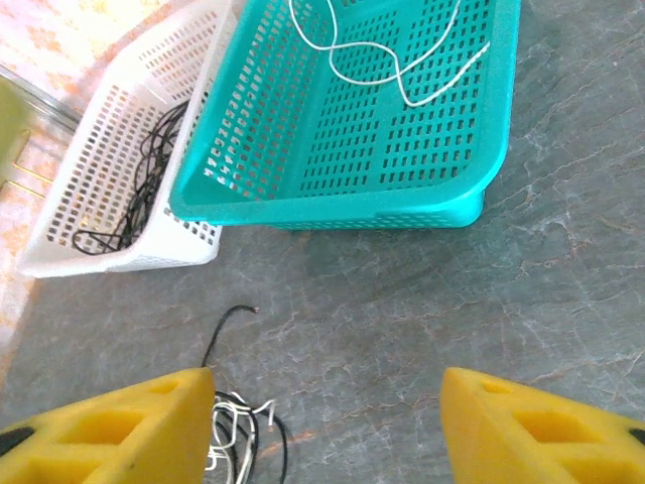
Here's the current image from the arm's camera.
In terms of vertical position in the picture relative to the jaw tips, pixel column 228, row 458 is further down.
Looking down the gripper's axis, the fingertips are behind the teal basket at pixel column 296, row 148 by 348mm.
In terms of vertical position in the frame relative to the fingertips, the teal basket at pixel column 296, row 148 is further up.
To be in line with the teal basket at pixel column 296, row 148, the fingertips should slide 32mm to the left.
